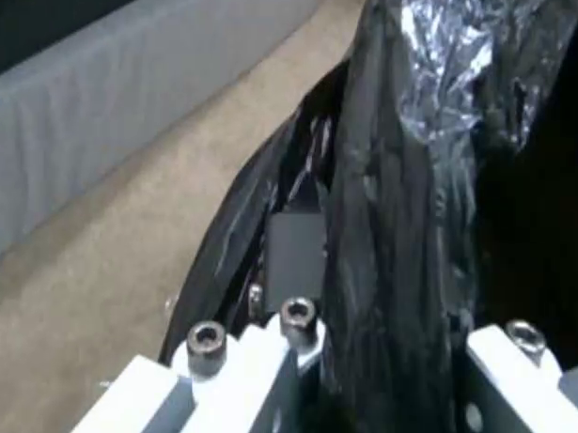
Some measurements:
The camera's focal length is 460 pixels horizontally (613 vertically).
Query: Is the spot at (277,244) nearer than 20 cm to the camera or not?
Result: yes
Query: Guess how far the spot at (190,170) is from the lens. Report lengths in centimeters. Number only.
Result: 67.7
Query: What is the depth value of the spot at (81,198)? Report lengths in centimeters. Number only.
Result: 58.5
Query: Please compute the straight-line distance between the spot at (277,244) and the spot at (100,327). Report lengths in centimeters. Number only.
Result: 45.1
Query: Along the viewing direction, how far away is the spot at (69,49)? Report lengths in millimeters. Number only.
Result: 462
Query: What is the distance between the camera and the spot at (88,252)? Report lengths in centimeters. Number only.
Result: 55.3
